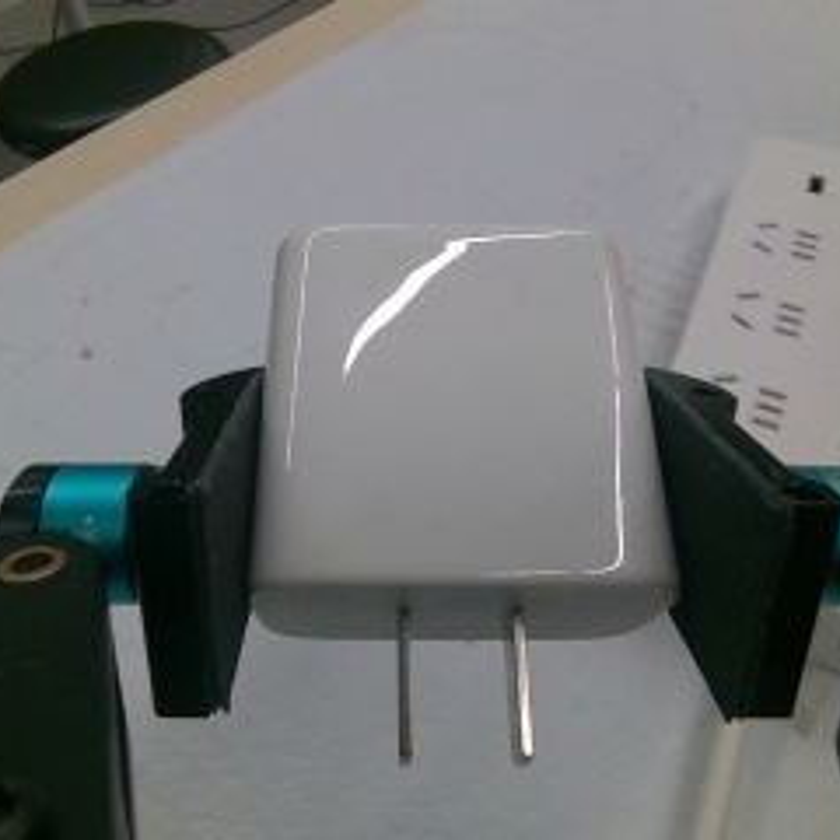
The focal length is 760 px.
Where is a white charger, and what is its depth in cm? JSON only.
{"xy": [460, 498], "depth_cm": 8.6}
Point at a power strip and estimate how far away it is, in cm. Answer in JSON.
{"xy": [831, 330], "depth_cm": 24.6}
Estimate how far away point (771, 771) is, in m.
0.19
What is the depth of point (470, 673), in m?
0.21
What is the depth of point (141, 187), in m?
0.37
